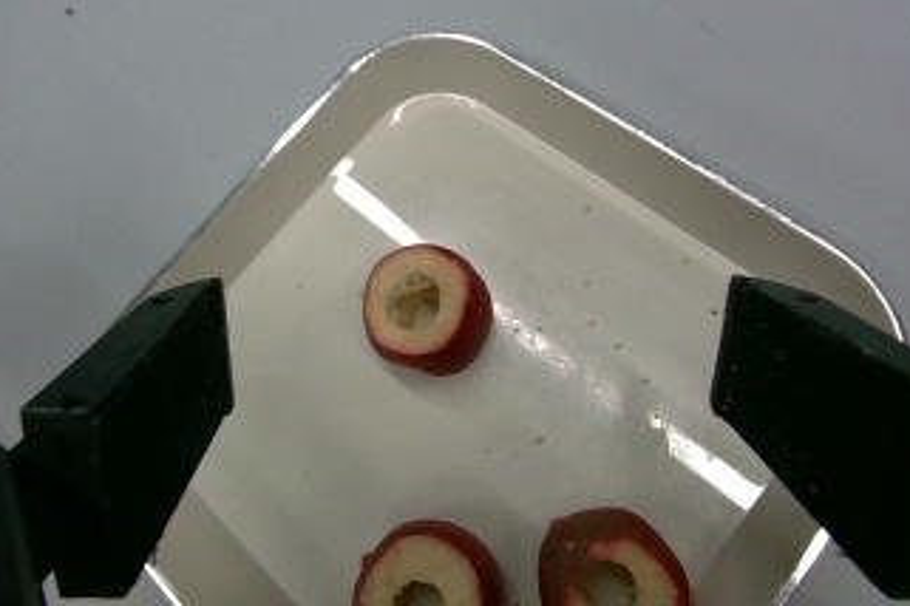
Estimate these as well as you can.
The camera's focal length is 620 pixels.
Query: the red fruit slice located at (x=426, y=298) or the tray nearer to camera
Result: the red fruit slice
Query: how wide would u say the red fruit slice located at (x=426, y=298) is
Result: 3.0 centimetres
